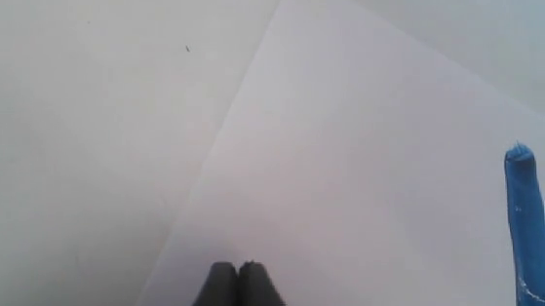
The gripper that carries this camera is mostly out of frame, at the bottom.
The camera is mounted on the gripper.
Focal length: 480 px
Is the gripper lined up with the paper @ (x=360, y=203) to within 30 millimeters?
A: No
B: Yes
A

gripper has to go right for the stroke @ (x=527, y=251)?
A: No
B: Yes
B

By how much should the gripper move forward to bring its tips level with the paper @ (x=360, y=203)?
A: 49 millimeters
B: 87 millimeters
A

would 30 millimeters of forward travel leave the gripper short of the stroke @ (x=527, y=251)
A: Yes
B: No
A

